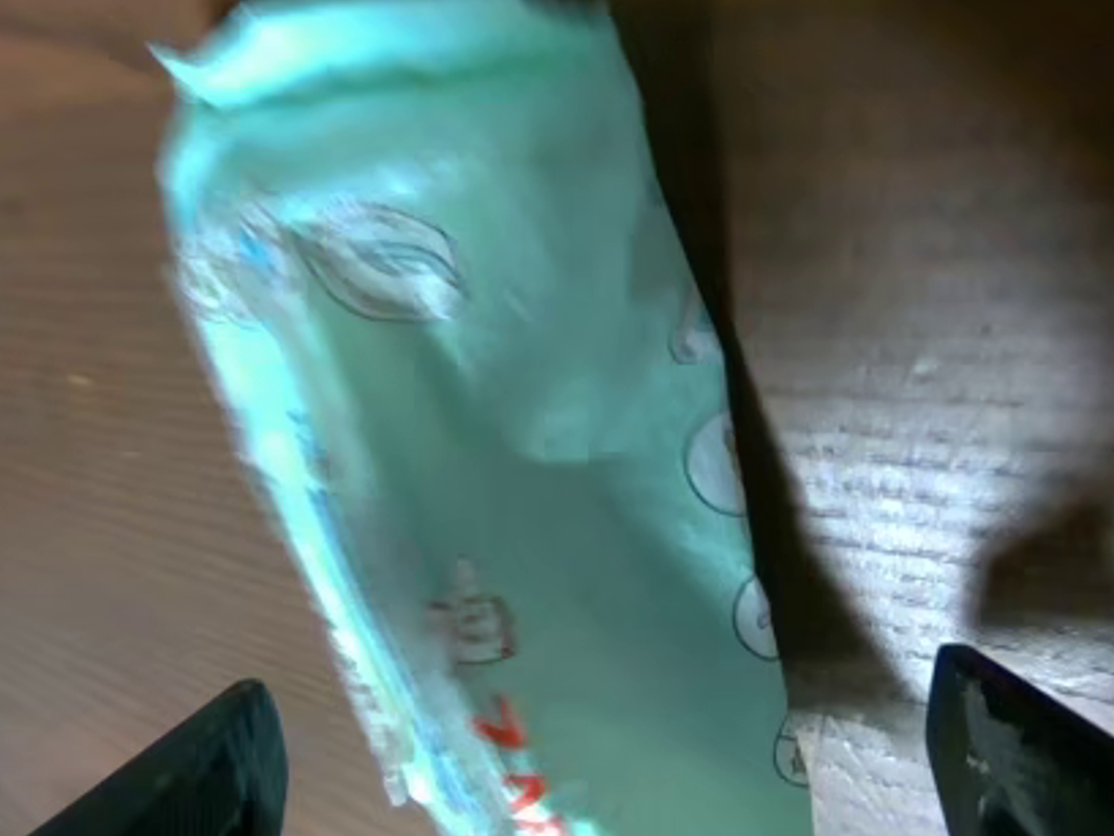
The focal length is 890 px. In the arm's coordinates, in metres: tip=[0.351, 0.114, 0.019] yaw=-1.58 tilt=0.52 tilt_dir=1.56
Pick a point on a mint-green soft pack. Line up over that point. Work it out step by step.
Mint-green soft pack: at (445, 309)
Spot straight below the gripper: (582, 735)
Gap right in the image: about -0.018 m
Gap up in the image: about 0.044 m
Image right, in the arm's axes = (cos(yaw), sin(yaw)) = (cos(-1.58), sin(-1.58)) = (-0.009, -1.000)
Image up, in the arm's axes = (-sin(yaw), cos(yaw)) = (1.000, -0.009)
Move = gap right * image right + gap up * image up = -0.018 * (-0.009, -1.000) + 0.044 * (1.000, -0.009) = (0.044, 0.018) m
New position = tip + move = (0.351, 0.114) + (0.044, 0.018) = (0.395, 0.132) m
Length of the move = sqrt(0.044^2 + 0.018^2) = 0.048 m
Lined up already (within 0.02 m)? 0.048 >= 0.02, so no
